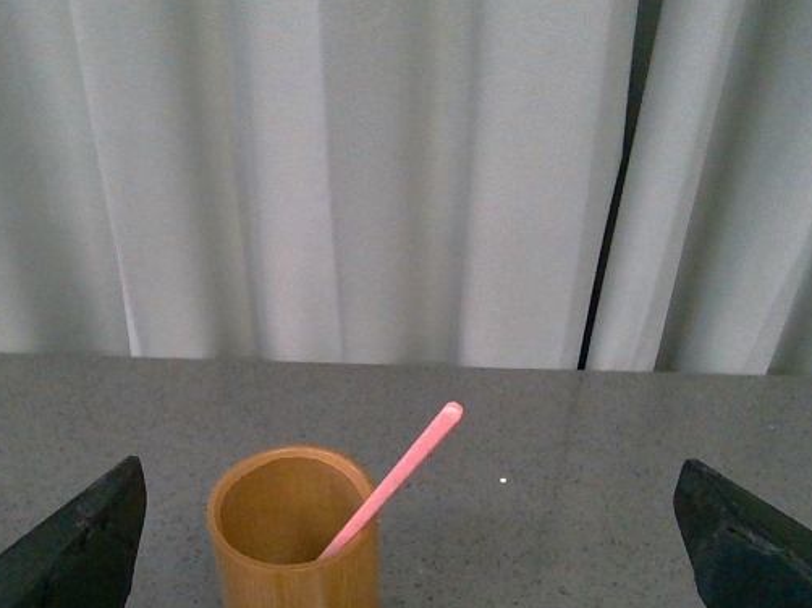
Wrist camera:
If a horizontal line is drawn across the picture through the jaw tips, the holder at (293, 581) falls below it.
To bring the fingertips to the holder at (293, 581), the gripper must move 3.1 centimeters to the left, 16.1 centimeters down and 10.9 centimeters forward.
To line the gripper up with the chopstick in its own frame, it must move 11.2 centimeters down.
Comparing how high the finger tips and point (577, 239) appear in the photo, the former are lower.
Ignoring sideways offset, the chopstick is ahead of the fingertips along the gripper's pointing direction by 12.1 centimeters.
